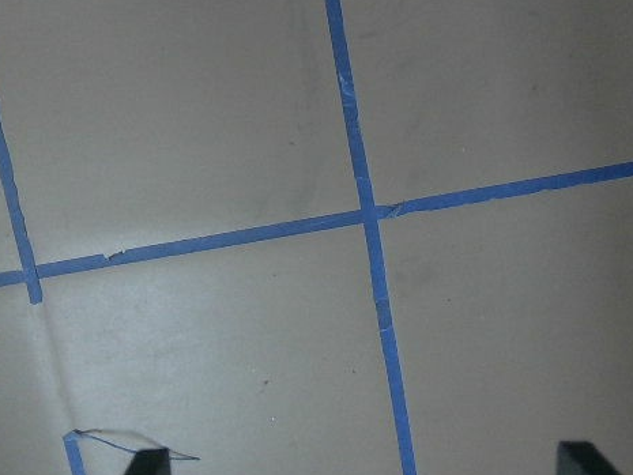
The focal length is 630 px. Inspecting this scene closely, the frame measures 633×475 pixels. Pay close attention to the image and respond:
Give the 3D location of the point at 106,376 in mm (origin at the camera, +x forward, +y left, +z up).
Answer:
(466, 154, -102)

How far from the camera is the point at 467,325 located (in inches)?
18.02

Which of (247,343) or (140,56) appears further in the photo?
(247,343)

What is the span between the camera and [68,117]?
435 mm

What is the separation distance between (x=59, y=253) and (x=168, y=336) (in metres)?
0.097

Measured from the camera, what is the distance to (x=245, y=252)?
0.450m

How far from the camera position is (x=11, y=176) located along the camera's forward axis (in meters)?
0.442

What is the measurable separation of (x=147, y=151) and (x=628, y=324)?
0.363 metres

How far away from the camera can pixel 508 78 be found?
428 millimetres

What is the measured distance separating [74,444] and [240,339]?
151 mm

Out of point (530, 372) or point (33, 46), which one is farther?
point (530, 372)

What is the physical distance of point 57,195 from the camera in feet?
1.456

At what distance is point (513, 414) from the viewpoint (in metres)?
0.469

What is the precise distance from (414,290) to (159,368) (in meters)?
0.194

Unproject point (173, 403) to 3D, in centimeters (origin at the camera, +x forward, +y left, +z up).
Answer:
(46.9, 10.6, -12.3)

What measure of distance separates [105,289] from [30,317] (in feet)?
0.196

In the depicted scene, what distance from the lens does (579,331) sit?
18.01 inches

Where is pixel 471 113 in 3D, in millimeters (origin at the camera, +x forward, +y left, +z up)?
(432, -106, 85)

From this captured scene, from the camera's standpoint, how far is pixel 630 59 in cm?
42.5

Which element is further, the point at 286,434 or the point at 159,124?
the point at 286,434

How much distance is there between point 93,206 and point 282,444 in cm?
22.2
